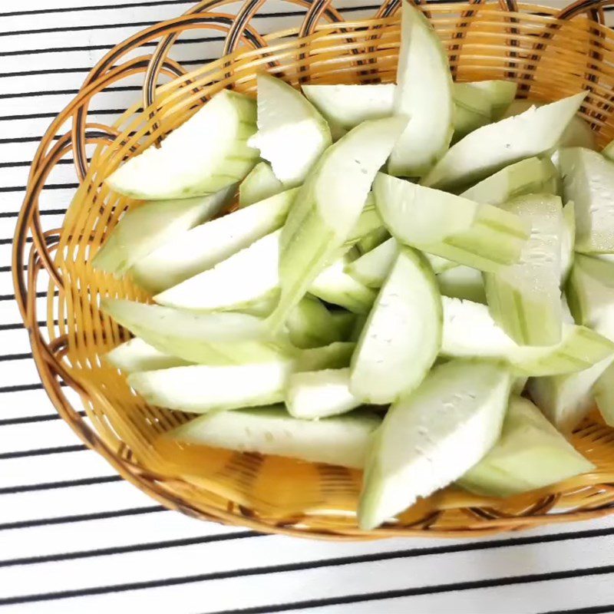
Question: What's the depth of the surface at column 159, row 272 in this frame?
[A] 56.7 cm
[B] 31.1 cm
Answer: B

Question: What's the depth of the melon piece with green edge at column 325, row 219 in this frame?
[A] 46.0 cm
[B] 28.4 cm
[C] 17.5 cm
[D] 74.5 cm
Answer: B

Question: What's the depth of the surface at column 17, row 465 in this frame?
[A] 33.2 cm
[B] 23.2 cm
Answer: A

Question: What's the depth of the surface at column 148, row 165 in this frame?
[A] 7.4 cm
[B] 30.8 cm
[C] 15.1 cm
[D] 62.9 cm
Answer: B

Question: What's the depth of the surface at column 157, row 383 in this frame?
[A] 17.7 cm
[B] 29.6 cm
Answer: B

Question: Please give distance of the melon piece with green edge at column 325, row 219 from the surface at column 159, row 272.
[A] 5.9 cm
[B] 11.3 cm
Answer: A

